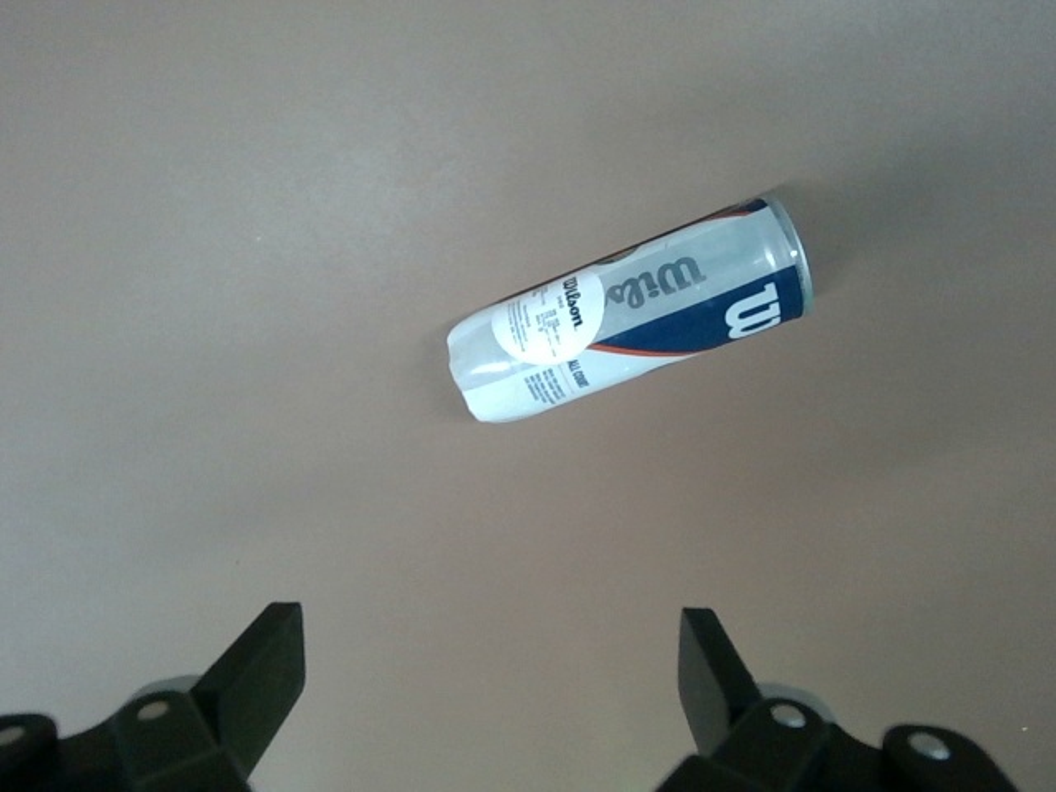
Please tell me the depth of the can as seen from the camera.
=> The depth is 365 mm.
How far should the jaws open to grab the can?
=> It measures about 72 mm.
Work out how long the can is.
=> It comes to about 211 mm.
